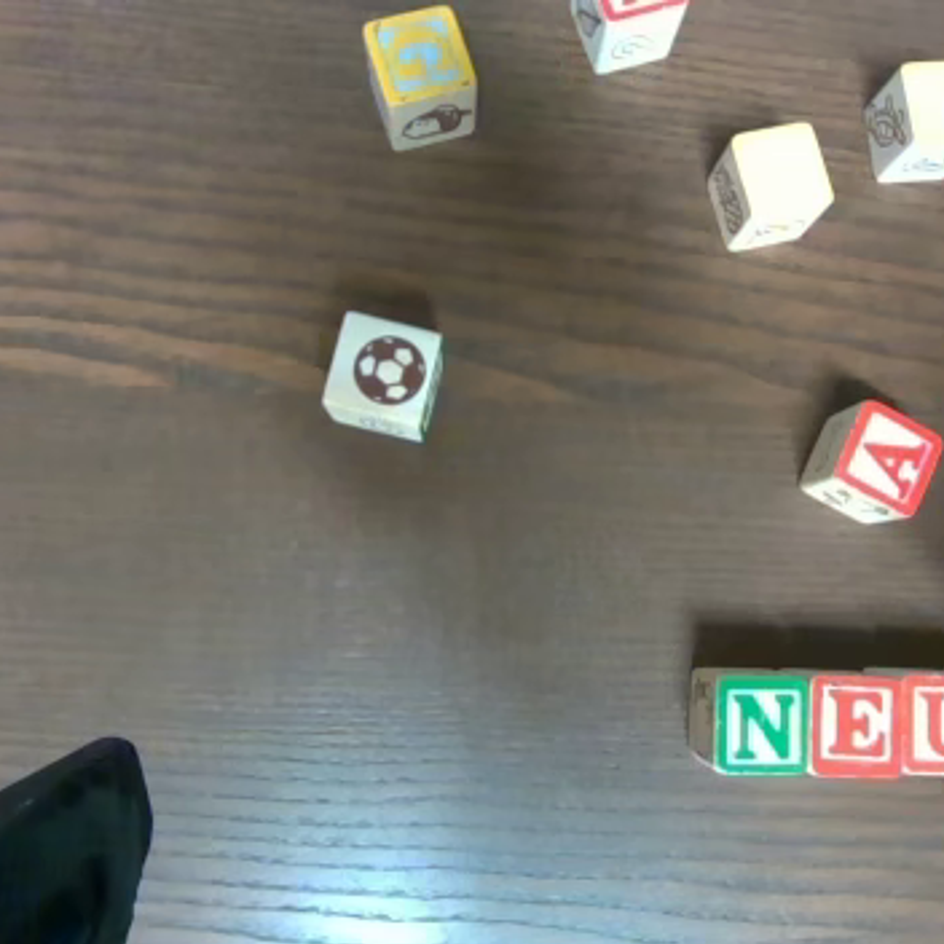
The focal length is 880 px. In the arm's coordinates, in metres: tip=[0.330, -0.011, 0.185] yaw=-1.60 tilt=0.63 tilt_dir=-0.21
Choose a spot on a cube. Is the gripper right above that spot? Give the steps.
Cube: pixel (872, 462)
Where the gripper would land: (478, 682)
Gap right in the image ~ 0.123 m
Gap up in the image ~ 0.071 m
Image right, in the arm's axes = (cos(yaw), sin(yaw)) = (cos(-1.60), sin(-1.60)) = (-0.029, -1.000)
Image up, in the arm's axes = (-sin(yaw), cos(yaw)) = (1.000, -0.029)
Move = gap right * image right + gap up * image up = 0.123 * (-0.029, -1.000) + 0.071 * (1.000, -0.029) = (0.067, -0.125) m
Target = tip + move = (0.330, -0.011) + (0.067, -0.125) = (0.397, -0.136) m
Distance to move = sqrt(0.067**2 + (-0.125)**2) = 0.142 m
Lined up (within 0.02 m)? 0.142 >= 0.02, so no
